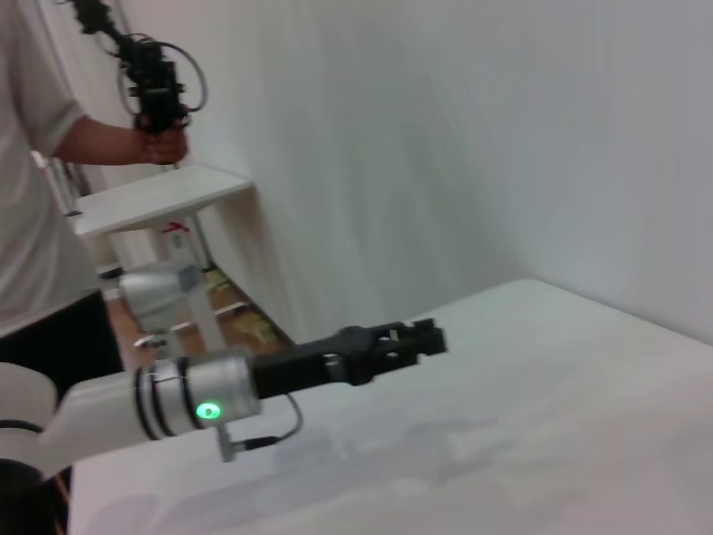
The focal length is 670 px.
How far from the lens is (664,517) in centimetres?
46.1

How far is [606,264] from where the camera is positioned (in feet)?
2.46

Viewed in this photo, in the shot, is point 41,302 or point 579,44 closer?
point 579,44

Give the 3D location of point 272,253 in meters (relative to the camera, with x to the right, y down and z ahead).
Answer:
(-0.288, -0.050, 2.119)

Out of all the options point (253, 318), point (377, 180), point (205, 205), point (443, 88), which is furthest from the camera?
point (253, 318)

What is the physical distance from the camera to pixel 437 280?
1119 millimetres

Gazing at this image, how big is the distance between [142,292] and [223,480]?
217 millimetres

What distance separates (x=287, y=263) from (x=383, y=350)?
1507mm

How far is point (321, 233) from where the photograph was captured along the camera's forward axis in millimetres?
1587

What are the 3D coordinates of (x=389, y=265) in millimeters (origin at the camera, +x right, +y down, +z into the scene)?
(48, -7, 1281)

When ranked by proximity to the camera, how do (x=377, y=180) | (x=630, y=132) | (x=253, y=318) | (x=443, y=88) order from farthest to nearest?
(x=253, y=318), (x=377, y=180), (x=443, y=88), (x=630, y=132)

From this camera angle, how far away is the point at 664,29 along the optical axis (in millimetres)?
583

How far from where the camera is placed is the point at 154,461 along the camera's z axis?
65.5cm

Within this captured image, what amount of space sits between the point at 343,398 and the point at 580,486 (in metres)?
0.27

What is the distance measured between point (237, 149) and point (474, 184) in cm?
129.0

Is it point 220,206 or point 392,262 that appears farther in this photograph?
point 220,206

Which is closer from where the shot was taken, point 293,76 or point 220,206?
point 293,76

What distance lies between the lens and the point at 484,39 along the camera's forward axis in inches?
31.62

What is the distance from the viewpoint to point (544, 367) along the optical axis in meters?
0.68

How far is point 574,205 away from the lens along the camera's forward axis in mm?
763

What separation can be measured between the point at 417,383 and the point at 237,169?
5.253 ft

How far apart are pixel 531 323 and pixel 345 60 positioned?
61.4 centimetres

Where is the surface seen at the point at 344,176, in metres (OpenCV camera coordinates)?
(-0.038, -0.184, 1.337)
